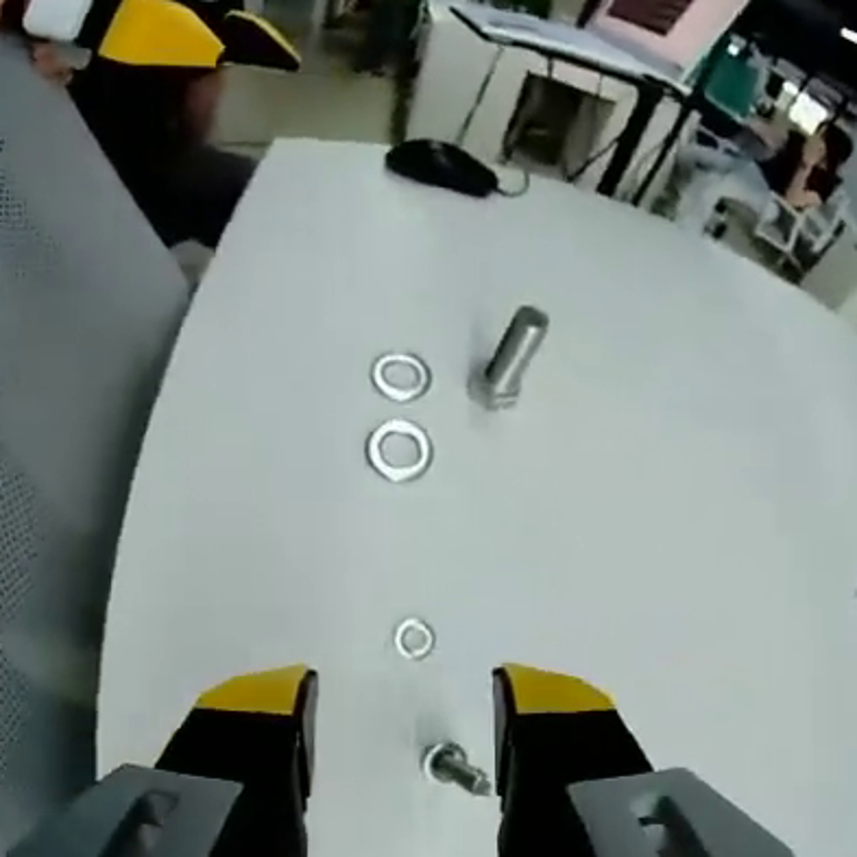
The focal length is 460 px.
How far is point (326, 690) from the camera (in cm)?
18.8
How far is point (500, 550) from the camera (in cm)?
22.9
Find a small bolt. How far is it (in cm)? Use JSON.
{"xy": [445, 759], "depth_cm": 17.2}
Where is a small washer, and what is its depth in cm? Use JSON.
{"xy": [402, 391], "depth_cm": 26.5}
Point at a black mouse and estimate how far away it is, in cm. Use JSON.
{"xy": [435, 162], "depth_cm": 37.0}
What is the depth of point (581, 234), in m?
0.390
